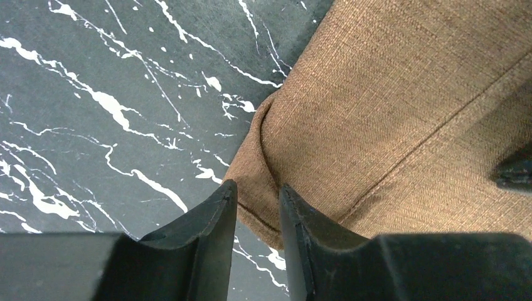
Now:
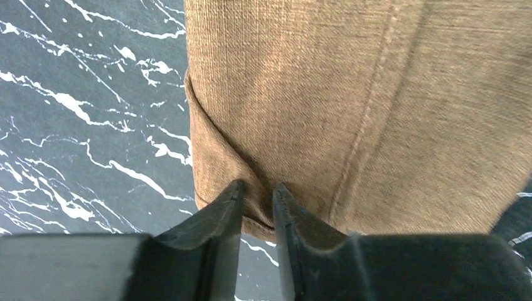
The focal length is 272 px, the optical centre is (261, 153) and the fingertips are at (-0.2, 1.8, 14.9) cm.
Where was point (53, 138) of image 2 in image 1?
[62, 131]
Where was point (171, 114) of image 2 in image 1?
[234, 147]
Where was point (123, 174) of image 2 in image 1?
[144, 185]
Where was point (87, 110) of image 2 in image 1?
[130, 117]
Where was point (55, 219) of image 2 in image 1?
[15, 210]
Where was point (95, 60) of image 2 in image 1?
[170, 77]
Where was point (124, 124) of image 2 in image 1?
[172, 141]
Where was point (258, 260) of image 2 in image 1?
[259, 278]
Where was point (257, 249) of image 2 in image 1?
[263, 269]
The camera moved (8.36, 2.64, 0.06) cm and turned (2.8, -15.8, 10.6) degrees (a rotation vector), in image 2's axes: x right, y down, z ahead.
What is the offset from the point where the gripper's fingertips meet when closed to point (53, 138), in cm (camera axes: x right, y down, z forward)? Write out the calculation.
Same point in image 1: (62, 131)
Lens distortion: small
Corrected for the turn = (62, 131) rotated by (-2.8, 15.8, -10.6) degrees = (160, 172)
Disparity in x = 160 − 53 = 107 px
Pixels from centre = 160 − 261 = -101 px
Depth = (focal length × move right − pixels from centre × move ahead) / disparity = (272 × 8.36 − (-101) × 0.06) / 107 = (2273.92 − (-6.06)) / 107 = 2279.98 / 107 = 21.3 cm
Right of the camera ≈ -16.5 cm
Down from the camera ≈ -1.1 cm
From the fingertips = (right, down, depth) − fingertips = (-16.5, -1.1, 21.3) − (-0.2, 1.8, 14.9) = (-16.3, -2.9, 6.4) cm
Would closing now pinch that exact spot? no
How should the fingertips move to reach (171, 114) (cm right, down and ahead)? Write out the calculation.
Same point in image 1: (234, 147)
Lens distortion: small
Corrected for the turn = (234, 147) rotated by (-2.8, 15.8, -10.6) degrees = (310, 158)
Disparity in x = 310 − 171 = 139 px
Pixels from centre = 310 − 261 = 49 px
Depth = (focal length × move right − pixels from centre × move ahead) / disparity = (272 × 8.36 − 49 × 0.06) / 139 = (2273.92 − 2.94) / 139 = 2270.98 / 139 = 16.3 cm
Right of the camera = (x − centre x) × depth / focal length = (171 − 261) × 16.3 / 272 = -5.4 cm
Down from the camera = (y − centre y) × depth / focal length = (114 − 153) × 16.3 / 272 = -2.3 cm
From the fingertips = (right, down, depth) − fingertips = (-5.4, -2.3, 16.3) − (-0.2, 1.8, 14.9) = (-5.2, -4.1, 1.4) cm
Would closing now pinch that exact spot? no
